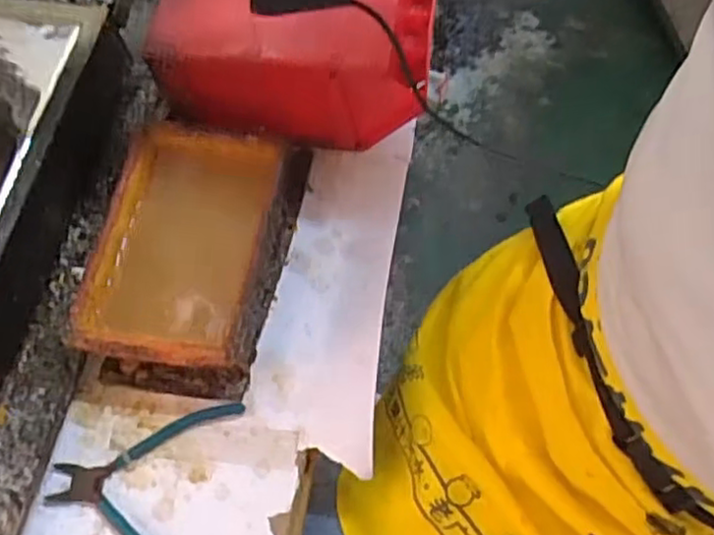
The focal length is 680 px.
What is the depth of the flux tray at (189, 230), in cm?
56.3
